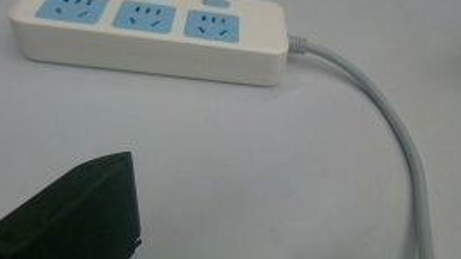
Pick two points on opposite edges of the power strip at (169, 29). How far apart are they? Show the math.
Real size ≈ 16.6 cm
Endpoints: (11, 11), (287, 43)
Apparent size = sqrt((287 - 11)^2 + (43 - 11)^2) = 278 px
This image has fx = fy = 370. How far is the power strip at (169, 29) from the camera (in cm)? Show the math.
Distance from the camera = focal length * real size / apparent size = 370 * 16.6 / 278 = 22.1 cm
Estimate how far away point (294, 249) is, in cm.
18.3
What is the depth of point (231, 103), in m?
0.244
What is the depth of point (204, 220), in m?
0.184
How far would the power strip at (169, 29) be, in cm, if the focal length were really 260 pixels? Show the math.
Distance from the camera = focal length * real size / apparent size = 260 * 16.6 / 278 = 15.5 cm
